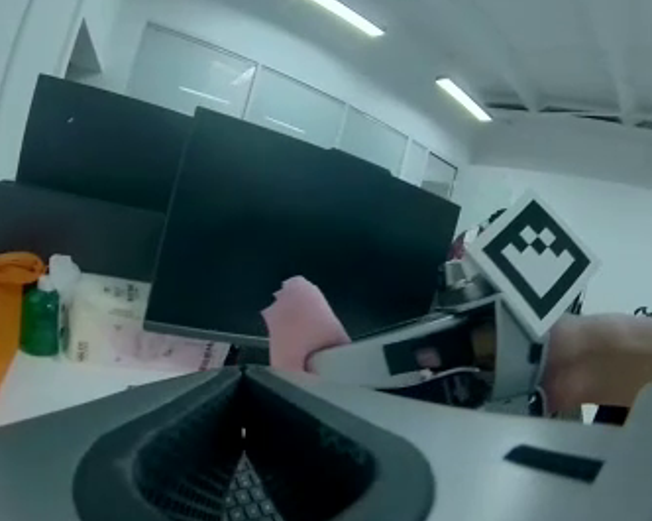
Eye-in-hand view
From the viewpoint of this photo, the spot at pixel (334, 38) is 291.8 cm away.
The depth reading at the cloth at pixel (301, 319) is 21.6 cm.
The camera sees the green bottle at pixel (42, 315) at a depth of 31.8 cm.
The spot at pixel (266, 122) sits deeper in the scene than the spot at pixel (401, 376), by 262.8 cm.
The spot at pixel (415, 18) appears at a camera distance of 295.6 cm.
